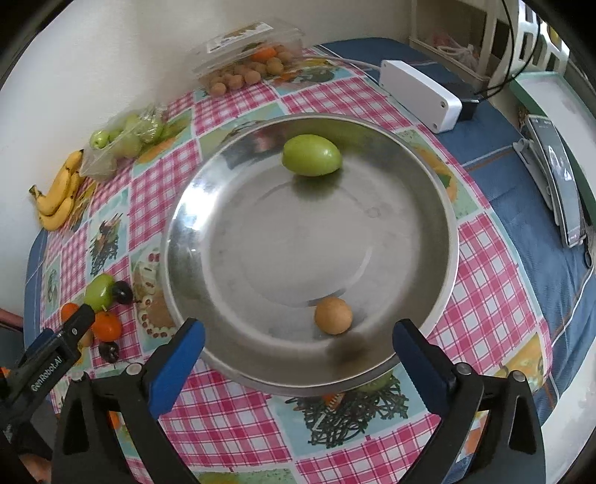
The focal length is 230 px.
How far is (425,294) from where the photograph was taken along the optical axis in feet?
0.447

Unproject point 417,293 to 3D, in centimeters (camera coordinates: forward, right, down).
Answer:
(14.5, 8.5, 2.7)

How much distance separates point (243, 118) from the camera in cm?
25.4

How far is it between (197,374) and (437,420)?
203 mm

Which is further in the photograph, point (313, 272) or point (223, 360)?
point (313, 272)

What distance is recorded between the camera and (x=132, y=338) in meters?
0.190

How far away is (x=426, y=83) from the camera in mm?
168

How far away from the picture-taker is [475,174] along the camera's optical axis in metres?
0.176

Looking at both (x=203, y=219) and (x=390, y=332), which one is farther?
(x=203, y=219)

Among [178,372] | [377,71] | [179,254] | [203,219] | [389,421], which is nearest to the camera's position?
[178,372]

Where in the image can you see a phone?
(559,179)

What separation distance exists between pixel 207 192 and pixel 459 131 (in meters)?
0.300

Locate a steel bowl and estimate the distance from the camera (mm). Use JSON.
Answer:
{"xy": [443, 209], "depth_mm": 139}

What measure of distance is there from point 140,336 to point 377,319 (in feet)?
0.751

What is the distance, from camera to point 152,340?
185 mm

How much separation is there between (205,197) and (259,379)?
16.7 centimetres

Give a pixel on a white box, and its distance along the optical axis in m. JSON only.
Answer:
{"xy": [419, 95], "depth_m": 0.186}

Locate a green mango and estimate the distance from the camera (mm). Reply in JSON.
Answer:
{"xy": [311, 155], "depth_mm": 174}

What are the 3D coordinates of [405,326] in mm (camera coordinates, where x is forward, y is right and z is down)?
(91, 49, 32)

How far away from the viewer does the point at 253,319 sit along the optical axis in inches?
6.82

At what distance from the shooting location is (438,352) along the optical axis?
0.234 ft

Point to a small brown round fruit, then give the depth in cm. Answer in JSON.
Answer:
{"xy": [332, 315], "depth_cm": 14.5}
